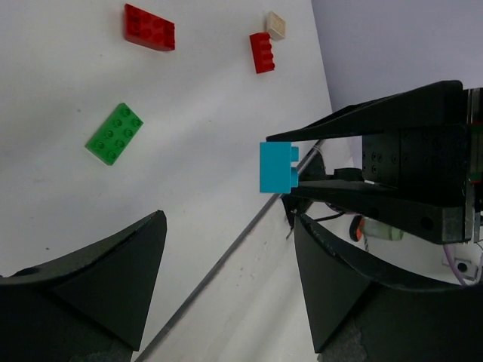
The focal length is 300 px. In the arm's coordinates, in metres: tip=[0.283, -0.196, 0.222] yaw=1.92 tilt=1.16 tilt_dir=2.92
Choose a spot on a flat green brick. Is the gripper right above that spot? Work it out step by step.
Flat green brick: pixel (114, 133)
Going straight down, the gripper lands at: (64, 198)
Offset right in the image ≈ 0.045 m
Offset up in the image ≈ 0.068 m
Image right, in the arm's axes = (cos(yaw), sin(yaw)) = (cos(1.92), sin(1.92)) = (-0.342, 0.940)
Image up, in the arm's axes = (-sin(yaw), cos(yaw)) = (-0.940, -0.342)
Move = offset right × image right + offset up × image up = 0.045 × (-0.342, 0.940) + 0.068 × (-0.940, -0.342) = (-0.079, 0.019) m
Target = tip + move = (0.283, -0.196) + (-0.079, 0.019) = (0.204, -0.177) m
Distance to move = √((-0.079)² + 0.019²) = 0.081 m
Lined up (within 0.02 m)? 0.081 ≥ 0.02, so no
